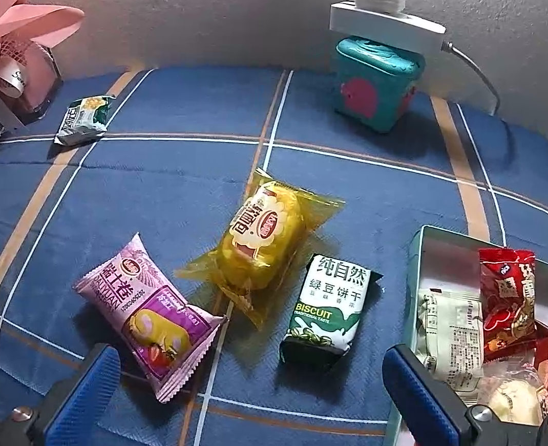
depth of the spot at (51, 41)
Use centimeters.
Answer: ~23.9 centimeters
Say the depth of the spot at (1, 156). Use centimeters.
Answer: ~31.6 centimeters
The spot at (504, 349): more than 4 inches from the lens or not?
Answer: yep
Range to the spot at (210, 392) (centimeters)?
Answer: ~17.7 centimeters
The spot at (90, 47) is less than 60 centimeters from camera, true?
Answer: yep
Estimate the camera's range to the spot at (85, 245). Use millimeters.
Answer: ~235 millimeters
